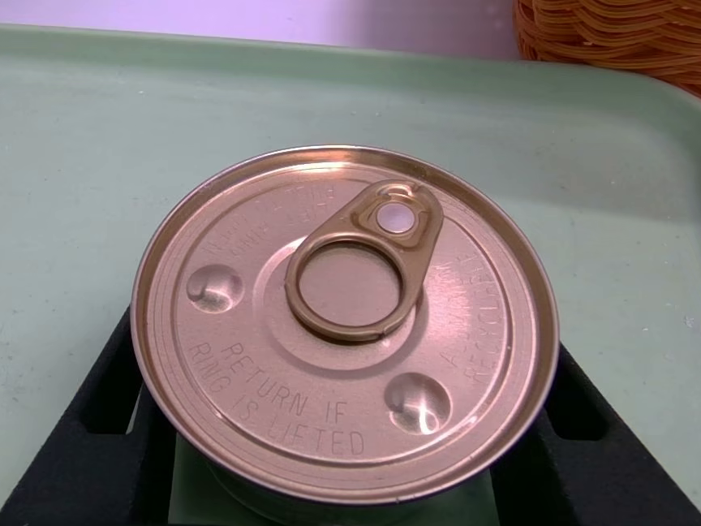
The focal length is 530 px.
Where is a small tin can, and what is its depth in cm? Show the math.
Location: (346, 309)
Edges: (173, 423), (516, 226)
Apparent span = sqrt((516 - 173)^2 + (423 - 226)^2) = 396 px
True span: about 6.8 cm
Distance from the camera = focal length * true span / apparent span = 530 * 6.8 / 396 = 9.1 cm
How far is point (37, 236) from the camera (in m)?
0.15
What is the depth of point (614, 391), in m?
0.12
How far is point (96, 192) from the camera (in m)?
0.16
